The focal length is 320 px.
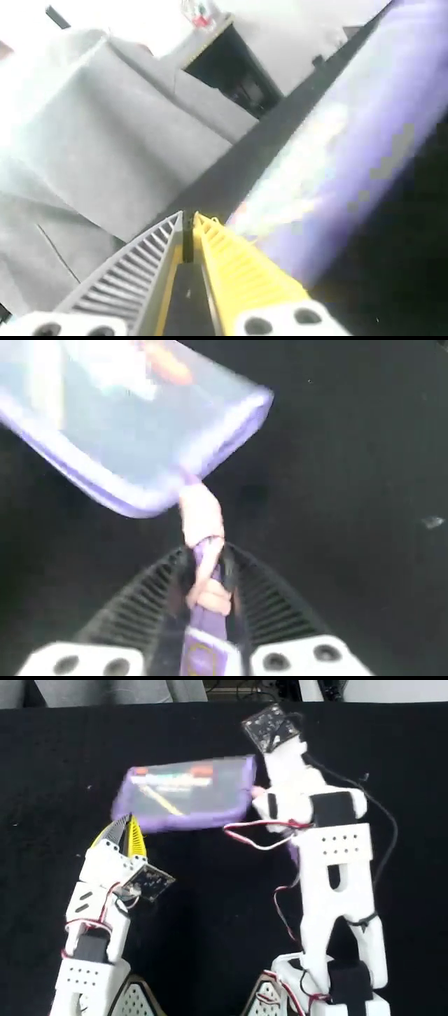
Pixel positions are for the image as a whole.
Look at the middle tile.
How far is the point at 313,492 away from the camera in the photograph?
0.30m

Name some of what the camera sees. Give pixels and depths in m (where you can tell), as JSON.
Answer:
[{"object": "pouch", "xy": [141, 432]}, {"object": "table", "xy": [350, 480], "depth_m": 0.312}]

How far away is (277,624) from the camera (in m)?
0.09

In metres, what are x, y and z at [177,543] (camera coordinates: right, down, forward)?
(-0.038, 0.035, 0.278)

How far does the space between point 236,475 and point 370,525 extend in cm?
14.1

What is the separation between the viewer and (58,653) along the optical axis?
75 millimetres

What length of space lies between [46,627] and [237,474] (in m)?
0.20

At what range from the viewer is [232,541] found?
0.940 feet

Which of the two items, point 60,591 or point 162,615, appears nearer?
point 162,615

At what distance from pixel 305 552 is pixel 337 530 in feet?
0.13

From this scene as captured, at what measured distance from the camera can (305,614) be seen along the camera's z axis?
0.301 feet

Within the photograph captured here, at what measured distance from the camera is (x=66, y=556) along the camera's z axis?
26.1 centimetres

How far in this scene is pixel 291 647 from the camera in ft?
0.26

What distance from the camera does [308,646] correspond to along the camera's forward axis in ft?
0.26

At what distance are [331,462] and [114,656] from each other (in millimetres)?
281

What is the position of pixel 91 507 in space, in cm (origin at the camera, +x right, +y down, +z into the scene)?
(-10.8, 0.3, 26.8)

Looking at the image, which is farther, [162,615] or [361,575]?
[361,575]
